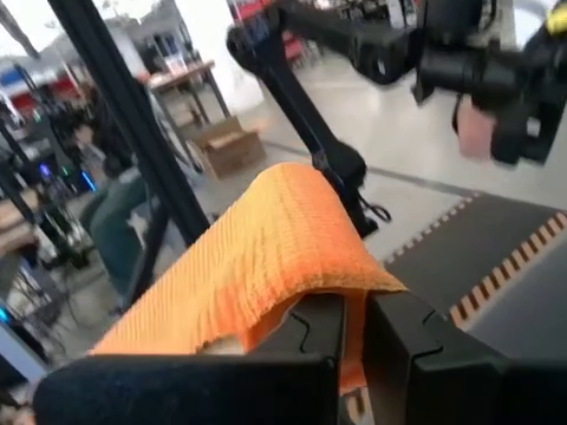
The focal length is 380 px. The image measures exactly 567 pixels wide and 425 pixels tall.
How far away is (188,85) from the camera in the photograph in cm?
463.5

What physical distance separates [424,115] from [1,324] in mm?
3243

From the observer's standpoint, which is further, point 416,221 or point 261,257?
point 416,221

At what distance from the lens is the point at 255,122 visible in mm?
4957

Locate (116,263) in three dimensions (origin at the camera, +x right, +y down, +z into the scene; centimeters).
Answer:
(-93.3, 28.9, 221.9)

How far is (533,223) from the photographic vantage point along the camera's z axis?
1.603 m

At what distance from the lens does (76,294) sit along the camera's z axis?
9.433 ft

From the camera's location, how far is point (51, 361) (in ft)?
7.401

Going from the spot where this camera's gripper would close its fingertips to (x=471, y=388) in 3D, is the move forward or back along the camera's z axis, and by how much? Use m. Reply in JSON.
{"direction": "back", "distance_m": 0.067}

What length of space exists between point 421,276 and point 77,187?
7.316ft

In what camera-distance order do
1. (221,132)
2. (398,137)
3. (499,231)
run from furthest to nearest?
(221,132), (398,137), (499,231)

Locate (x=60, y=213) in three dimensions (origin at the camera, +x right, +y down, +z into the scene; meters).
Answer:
(-1.723, 0.005, 3.103)

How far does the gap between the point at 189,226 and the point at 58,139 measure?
2.437 meters

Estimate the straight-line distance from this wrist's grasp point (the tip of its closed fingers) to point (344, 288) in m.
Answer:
0.024

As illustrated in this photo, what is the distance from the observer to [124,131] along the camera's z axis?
0.483 m

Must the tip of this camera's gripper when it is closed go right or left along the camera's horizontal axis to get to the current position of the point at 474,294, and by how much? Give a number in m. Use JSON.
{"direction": "right", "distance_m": 0.708}

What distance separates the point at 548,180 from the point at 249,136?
262.3 cm

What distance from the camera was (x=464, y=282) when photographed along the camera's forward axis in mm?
1462

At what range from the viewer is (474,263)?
153.2cm

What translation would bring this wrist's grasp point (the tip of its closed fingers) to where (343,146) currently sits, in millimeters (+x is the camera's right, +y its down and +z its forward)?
(78, -126, 505)

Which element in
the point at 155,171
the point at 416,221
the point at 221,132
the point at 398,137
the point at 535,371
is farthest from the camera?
the point at 221,132

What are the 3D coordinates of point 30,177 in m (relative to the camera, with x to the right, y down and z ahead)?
(-1.619, -0.223, 2.574)

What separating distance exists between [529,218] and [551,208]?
4.67 inches

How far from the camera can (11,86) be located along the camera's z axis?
3458mm

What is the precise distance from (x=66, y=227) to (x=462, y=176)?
2.921 metres

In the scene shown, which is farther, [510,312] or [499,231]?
[499,231]

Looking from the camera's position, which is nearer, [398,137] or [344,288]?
[344,288]
